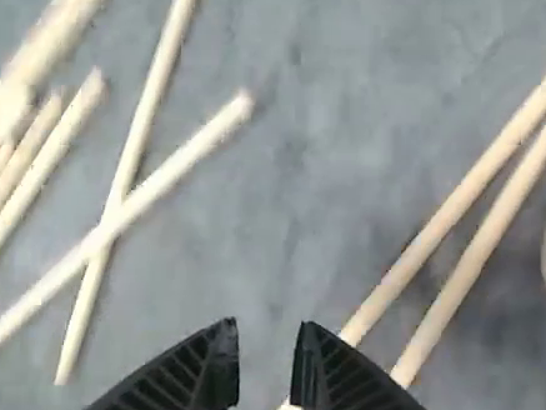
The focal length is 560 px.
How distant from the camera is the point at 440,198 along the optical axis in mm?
151

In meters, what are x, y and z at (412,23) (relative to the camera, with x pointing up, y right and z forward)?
(0.050, 0.039, 0.157)

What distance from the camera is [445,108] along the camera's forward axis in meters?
0.152

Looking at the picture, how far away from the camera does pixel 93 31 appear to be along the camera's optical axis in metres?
0.200

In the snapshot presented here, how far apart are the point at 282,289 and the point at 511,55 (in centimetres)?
8.9

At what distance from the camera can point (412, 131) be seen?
0.508 ft

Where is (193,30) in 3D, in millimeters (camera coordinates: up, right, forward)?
(56, -26, 184)

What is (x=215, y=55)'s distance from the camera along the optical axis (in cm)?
18.0

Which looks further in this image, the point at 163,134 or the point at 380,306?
the point at 163,134

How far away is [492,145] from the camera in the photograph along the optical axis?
14.7 centimetres

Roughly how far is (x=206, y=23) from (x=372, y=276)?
0.314 ft

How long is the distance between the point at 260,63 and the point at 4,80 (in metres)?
0.102

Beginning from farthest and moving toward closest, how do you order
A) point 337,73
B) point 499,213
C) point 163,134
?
point 163,134, point 337,73, point 499,213

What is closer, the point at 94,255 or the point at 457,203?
the point at 457,203

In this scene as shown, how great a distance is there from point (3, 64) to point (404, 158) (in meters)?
0.153

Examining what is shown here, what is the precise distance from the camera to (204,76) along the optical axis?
18.1 centimetres

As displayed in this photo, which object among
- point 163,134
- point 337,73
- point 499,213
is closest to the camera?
point 499,213

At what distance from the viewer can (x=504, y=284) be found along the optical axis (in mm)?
141

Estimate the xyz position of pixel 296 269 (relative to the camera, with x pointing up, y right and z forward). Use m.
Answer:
(-0.019, 0.007, 0.165)

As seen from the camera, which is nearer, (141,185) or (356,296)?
(356,296)

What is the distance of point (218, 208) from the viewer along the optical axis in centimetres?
17.6

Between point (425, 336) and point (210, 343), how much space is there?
6.5cm
